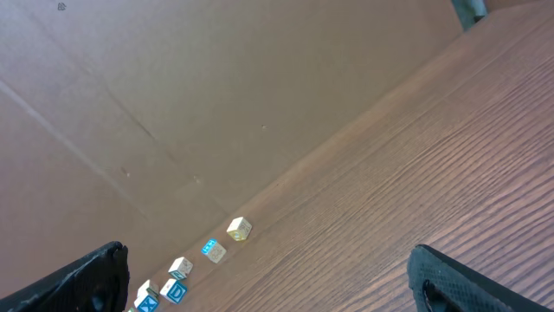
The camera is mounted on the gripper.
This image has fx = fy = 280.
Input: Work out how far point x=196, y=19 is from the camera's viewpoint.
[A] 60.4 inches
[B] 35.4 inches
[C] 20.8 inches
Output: [C] 20.8 inches
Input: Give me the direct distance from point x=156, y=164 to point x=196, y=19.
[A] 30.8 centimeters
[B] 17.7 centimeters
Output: [A] 30.8 centimeters
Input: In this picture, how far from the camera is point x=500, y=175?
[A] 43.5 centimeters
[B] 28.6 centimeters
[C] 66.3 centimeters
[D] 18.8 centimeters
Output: [B] 28.6 centimeters
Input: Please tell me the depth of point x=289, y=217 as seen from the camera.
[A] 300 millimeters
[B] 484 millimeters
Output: [B] 484 millimeters
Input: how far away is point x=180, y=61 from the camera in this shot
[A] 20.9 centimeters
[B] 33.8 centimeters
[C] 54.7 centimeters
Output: [C] 54.7 centimeters
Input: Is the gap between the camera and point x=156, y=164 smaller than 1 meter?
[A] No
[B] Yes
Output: [B] Yes
